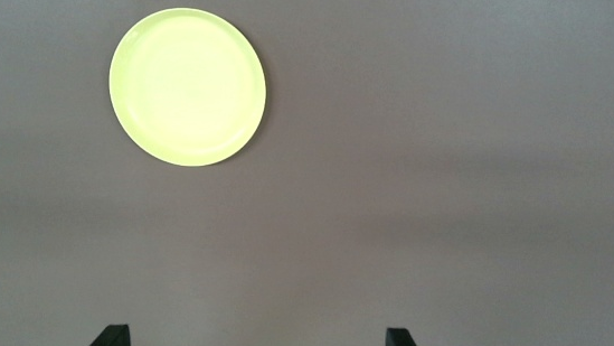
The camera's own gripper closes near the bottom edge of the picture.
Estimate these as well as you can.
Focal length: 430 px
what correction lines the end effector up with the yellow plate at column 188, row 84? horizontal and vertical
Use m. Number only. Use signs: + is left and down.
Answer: (0.111, -0.134)
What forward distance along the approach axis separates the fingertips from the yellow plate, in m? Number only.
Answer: 0.381
